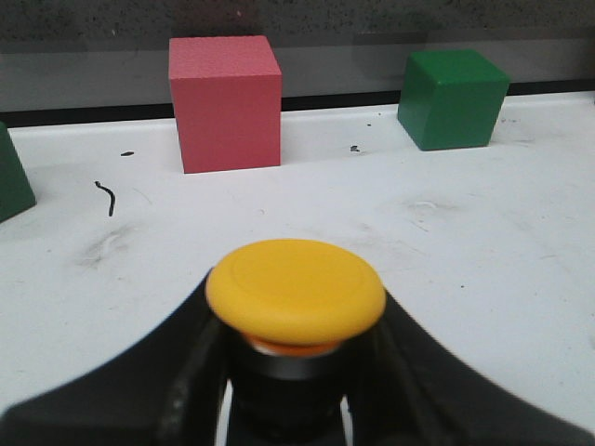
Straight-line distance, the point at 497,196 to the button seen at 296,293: 8 inches.
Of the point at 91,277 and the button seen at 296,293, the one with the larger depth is the point at 91,277.
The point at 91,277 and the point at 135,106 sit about 6 inches from each other.
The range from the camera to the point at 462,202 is 10 inches.
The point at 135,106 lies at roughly 13 inches from the camera.
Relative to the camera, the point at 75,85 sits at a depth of 12 inches.
